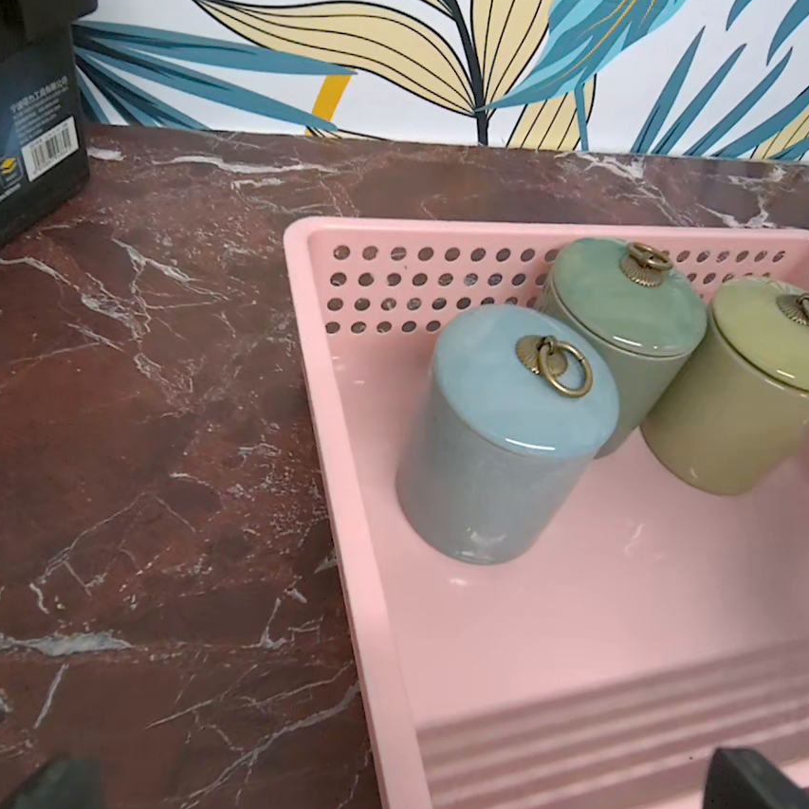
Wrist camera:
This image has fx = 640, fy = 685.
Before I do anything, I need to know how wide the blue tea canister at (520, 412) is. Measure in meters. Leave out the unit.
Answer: 0.07
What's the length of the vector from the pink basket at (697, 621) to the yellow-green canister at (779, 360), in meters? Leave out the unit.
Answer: 0.12
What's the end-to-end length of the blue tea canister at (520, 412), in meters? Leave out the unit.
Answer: 0.11
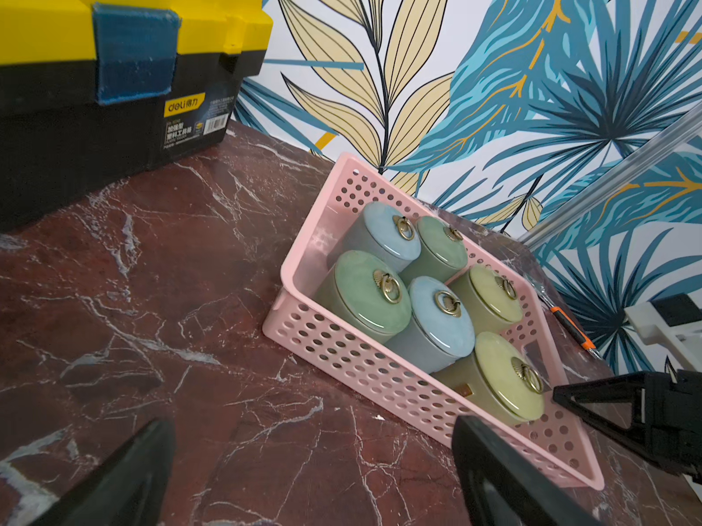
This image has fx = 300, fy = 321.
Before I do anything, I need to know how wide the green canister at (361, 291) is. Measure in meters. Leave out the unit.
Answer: 0.08
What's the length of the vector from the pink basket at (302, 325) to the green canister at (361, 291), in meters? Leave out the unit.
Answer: 0.06
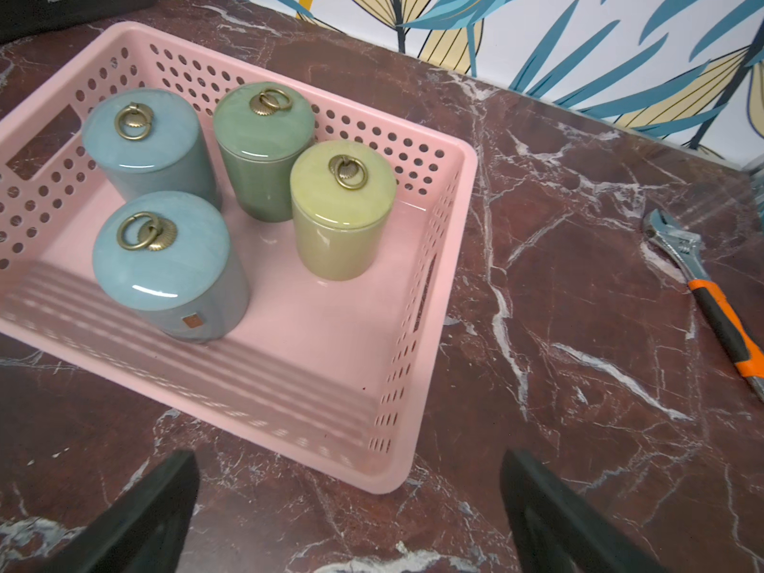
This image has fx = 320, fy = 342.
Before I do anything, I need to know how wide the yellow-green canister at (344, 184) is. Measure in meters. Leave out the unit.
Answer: 0.07
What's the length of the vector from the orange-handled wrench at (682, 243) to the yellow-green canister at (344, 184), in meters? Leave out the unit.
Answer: 0.39
